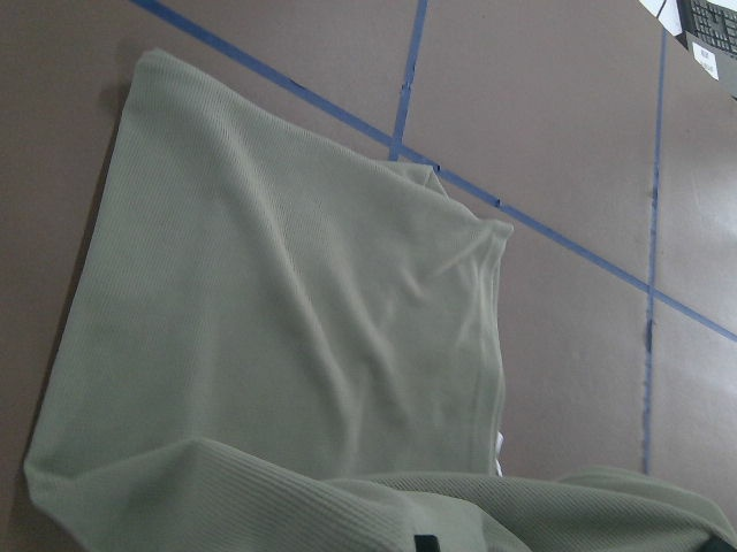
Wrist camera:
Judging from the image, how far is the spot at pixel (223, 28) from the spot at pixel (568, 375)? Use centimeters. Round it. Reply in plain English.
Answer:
The straight-line distance between the spot at pixel (223, 28) and the spot at pixel (568, 375) is 44 cm.
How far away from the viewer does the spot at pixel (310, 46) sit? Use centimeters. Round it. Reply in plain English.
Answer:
From where the picture was taken, the spot at pixel (310, 46) is about 42 cm away.
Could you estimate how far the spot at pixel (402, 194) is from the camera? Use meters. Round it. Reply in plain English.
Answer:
The spot at pixel (402, 194) is at a depth of 0.44 m.
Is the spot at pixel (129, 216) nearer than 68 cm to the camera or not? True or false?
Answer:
True
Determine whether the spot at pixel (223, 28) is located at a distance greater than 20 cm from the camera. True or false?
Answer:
True
